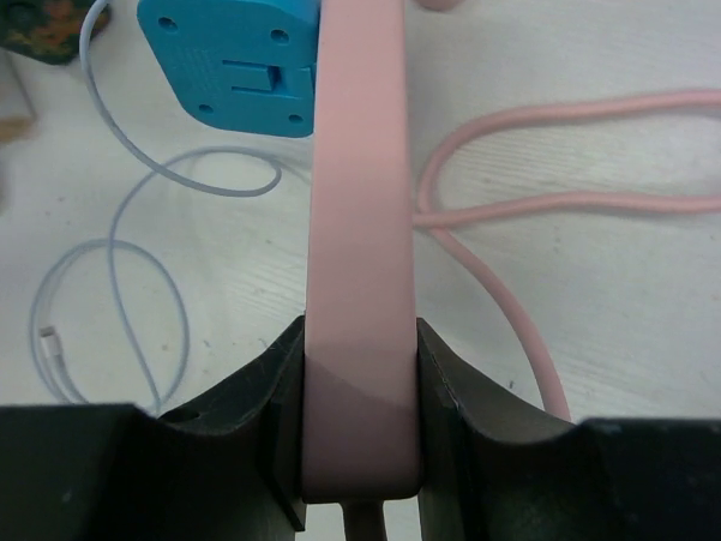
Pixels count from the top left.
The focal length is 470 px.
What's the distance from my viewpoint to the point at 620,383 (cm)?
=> Somewhere near 22.7 cm.
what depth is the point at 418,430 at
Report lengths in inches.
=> The camera is 4.2 in from the point at 418,430.
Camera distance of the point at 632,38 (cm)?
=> I'd estimate 21.3 cm.
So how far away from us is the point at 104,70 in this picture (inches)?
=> Around 11.7 in.
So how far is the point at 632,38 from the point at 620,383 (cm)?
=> Close to 16.2 cm.
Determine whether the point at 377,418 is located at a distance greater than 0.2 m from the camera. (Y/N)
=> N.
